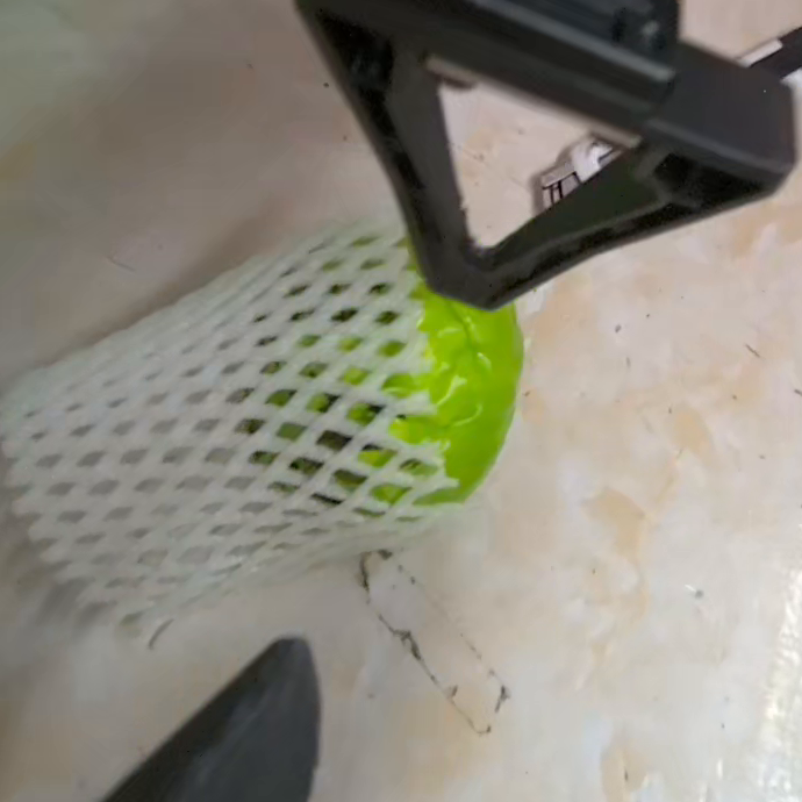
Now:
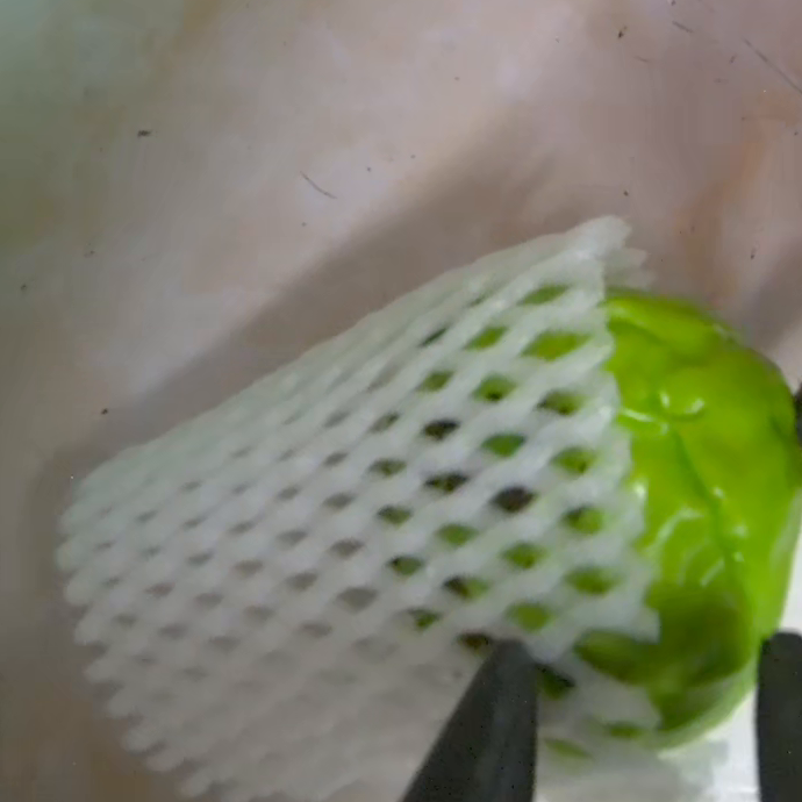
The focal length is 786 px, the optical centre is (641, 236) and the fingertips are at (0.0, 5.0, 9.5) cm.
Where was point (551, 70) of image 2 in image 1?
[300, 166]
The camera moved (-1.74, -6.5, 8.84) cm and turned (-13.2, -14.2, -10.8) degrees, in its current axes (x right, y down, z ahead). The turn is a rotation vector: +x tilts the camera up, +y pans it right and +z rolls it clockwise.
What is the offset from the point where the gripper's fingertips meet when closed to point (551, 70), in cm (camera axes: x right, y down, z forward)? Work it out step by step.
In image 1: (300, 166)
Lens distortion: small
Without the rotation = (300, 166) rotated by (13.2, 14.2, 10.8) degrees = (536, -57)
Parallax in y = -57 - 70 = -127 px
Pixels from centre = -57 - 236 = -293 px
Depth = (focal length × move down - pixels from centre × move ahead) / parallax = (786 × (-6.5) - (-293) × 8.84) / (-127) = (-5109 - (-2590.12)) / (-127) = -2518.88 / (-127) = 19.8 cm
Right of the camera ≈ -2.3 cm
Down from the camera ≈ -3.9 cm
Offset = (right, down, depth) - fingertips = (-2.3, -3.9, 19.8) - (0.0, 5.0, 9.5) = (-2.3, -8.9, 10.3) cm
Would the fingertips close on that exact spot? no
